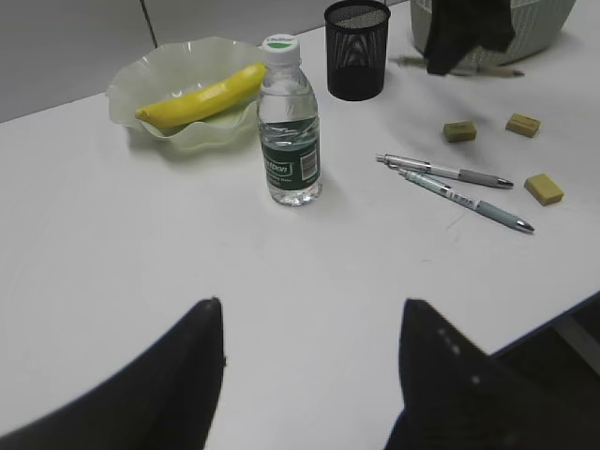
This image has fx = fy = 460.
Ranking the small olive-yellow eraser located at (461, 131) and the bottle by distance from the camera, which comes out farther? Answer: The small olive-yellow eraser
Would you say the bottle is wider than 4 centimetres? Return a boolean. Answer: True
What is the distance between the camera and the yellow eraser located at (540, 187)? In centimetres, please. Round it. Write numbers in words. Answer: Forty-eight centimetres
Tell me the distance between the small olive-yellow eraser located at (461, 131) and the yellow eraser located at (540, 187). In centimetres, please. Round it. Write numbers in words. Answer: Eleven centimetres
